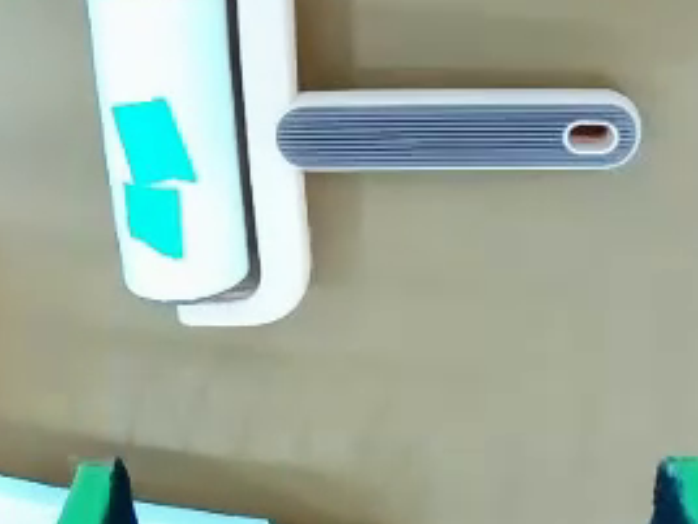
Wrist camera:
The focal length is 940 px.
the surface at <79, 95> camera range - 34.4 centimetres
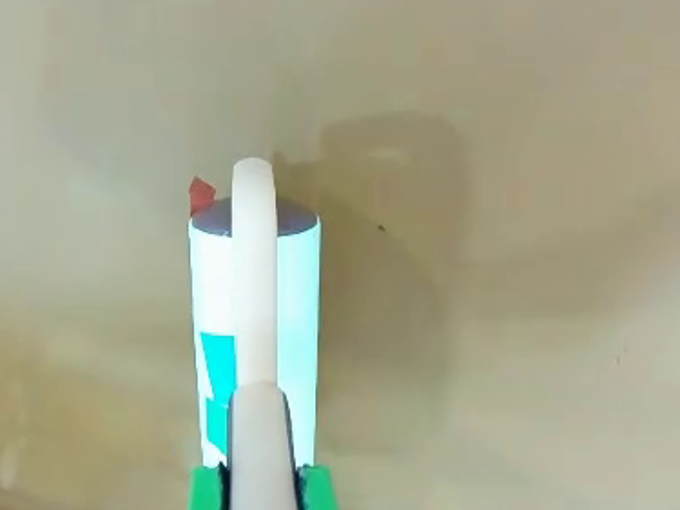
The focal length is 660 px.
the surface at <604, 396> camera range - 24.2 centimetres
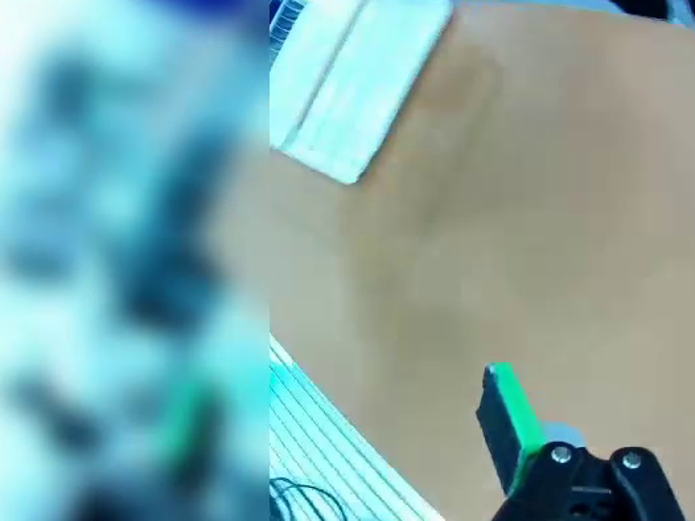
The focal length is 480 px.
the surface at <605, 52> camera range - 45.0 centimetres
